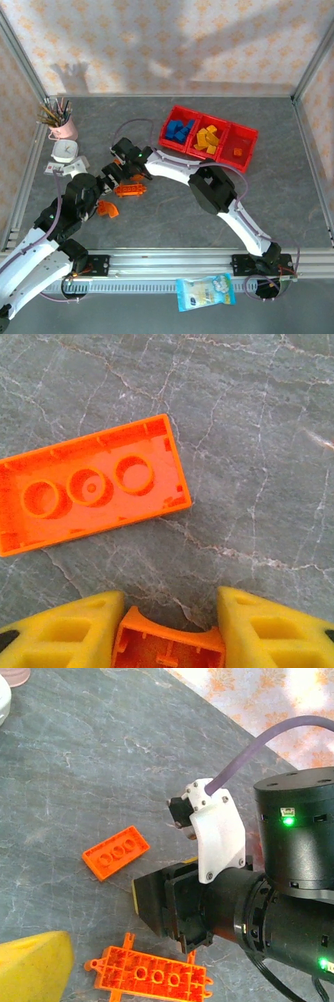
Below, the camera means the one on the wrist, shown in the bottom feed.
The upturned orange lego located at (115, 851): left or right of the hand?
left
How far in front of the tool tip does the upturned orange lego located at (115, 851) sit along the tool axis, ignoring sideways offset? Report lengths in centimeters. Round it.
18
